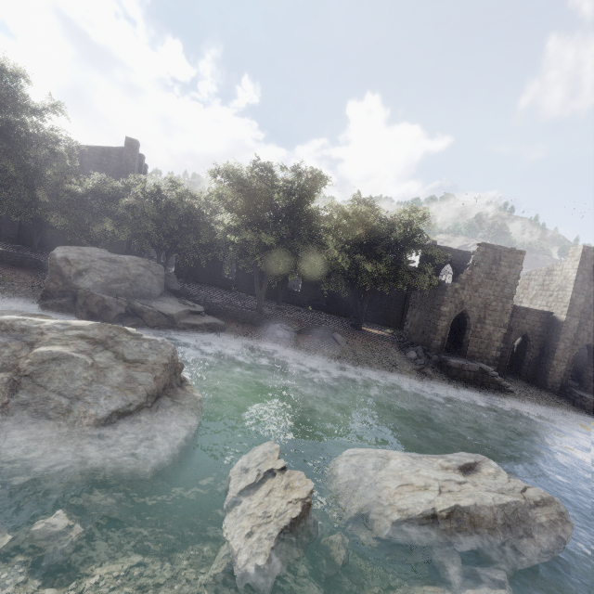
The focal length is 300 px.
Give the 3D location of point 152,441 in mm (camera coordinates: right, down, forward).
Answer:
(-3821, 3821, 7863)

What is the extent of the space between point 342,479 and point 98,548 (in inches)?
237

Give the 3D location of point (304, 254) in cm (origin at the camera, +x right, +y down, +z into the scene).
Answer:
(58, -313, 2202)

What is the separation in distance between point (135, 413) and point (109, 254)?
1263cm

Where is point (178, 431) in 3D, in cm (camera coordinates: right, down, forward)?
(-339, 384, 850)

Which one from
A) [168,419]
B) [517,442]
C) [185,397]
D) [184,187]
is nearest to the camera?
[168,419]

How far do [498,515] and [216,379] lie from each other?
1180 centimetres

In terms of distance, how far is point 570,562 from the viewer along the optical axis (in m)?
8.23

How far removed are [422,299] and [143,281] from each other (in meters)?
23.7

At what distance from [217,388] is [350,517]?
8326 millimetres

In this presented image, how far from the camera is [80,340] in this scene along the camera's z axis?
8.71m

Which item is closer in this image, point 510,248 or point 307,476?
point 307,476

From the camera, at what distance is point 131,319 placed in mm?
16031

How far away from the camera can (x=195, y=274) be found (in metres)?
36.1

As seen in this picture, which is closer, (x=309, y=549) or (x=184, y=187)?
(x=309, y=549)

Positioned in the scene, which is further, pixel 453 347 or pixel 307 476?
pixel 453 347

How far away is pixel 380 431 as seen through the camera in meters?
13.9

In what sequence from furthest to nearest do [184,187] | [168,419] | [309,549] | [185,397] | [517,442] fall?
[184,187]
[517,442]
[185,397]
[168,419]
[309,549]

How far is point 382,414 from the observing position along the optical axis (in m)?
15.4

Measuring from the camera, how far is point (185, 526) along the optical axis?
23.0 ft

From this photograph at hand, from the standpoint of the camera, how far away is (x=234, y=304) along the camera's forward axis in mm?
24484

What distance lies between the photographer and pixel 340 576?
6660 millimetres

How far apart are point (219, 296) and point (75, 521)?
858 inches
